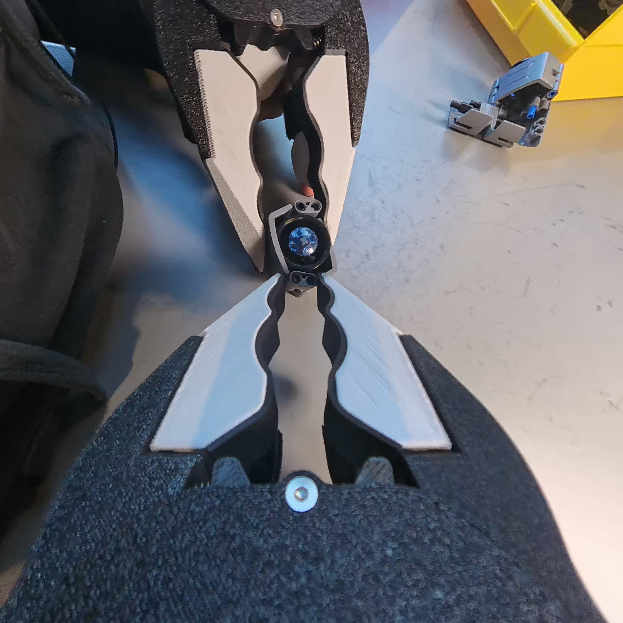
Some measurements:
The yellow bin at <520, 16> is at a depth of 260 millimetres.
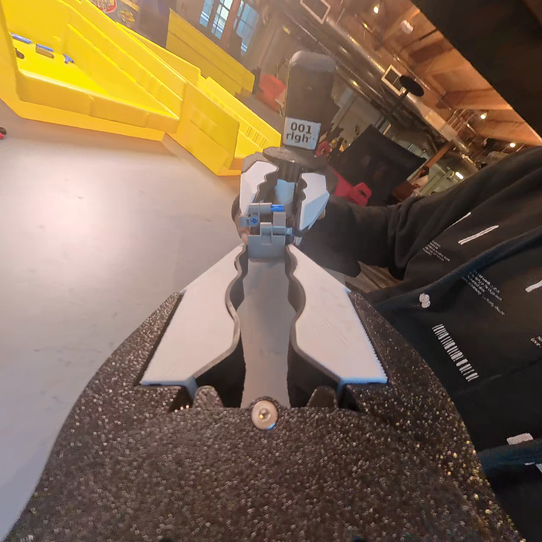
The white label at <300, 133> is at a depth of 256 millimetres.
